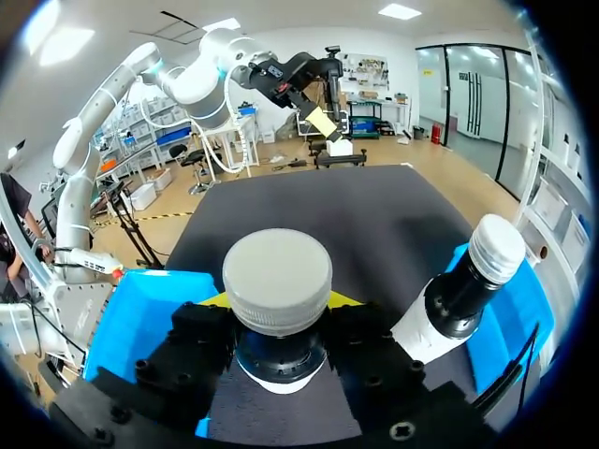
Point column 248, row 191 is at a depth of 53.8 cm.
From the camera's viewpoint, the farther of point column 242, row 201 and the cap located at column 278, row 282 is point column 242, row 201.
Point column 448, row 161 lies at roughly 233.6 cm from the camera.
